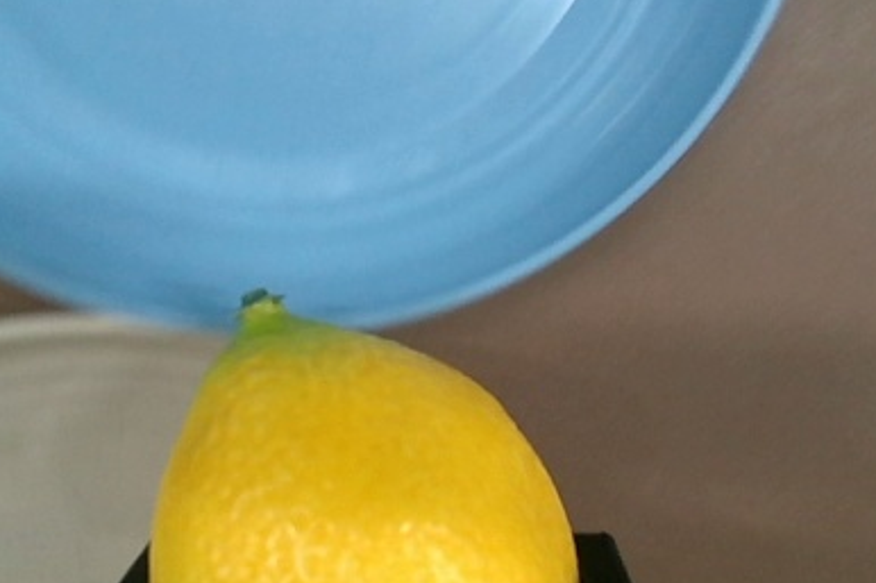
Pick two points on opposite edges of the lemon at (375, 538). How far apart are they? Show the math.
Actual size ≈ 6.0 cm
Edge pixels: (153, 538), (570, 538)
Apparent size = 570 - 153 = 417 px
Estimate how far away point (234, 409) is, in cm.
12.9
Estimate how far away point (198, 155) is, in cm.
16.5
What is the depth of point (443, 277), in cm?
16.3
